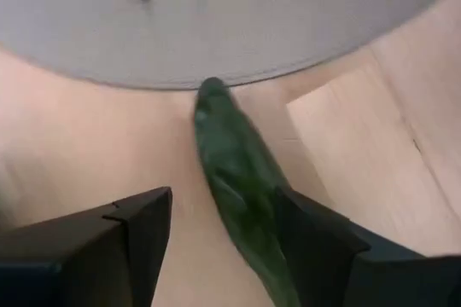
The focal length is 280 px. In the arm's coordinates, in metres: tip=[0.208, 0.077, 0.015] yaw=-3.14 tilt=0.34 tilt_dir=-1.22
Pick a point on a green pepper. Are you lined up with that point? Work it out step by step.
Green pepper: at (244, 176)
Where the gripper would land: (220, 193)
Gap right in the image ~ 0.011 m
Gap up in the image ~ 0.008 m
Image right, in the arm's axes = (cos(yaw), sin(yaw)) = (cos(-3.14), sin(-3.14)) = (-1.000, -0.002)
Image up, in the arm's axes = (-sin(yaw), cos(yaw)) = (0.002, -1.000)
Move = gap right * image right + gap up * image up = 0.011 * (-1.000, -0.002) + 0.008 * (0.002, -1.000) = (-0.011, -0.008) m
New position = tip + move = (0.208, 0.077) + (-0.011, -0.008) = (0.197, 0.069) m
Distance to move = sqrt((-0.011)**2 + (-0.008)**2) = 0.014 m
Lined up (within 0.02 m)? 0.014 < 0.02, so yes
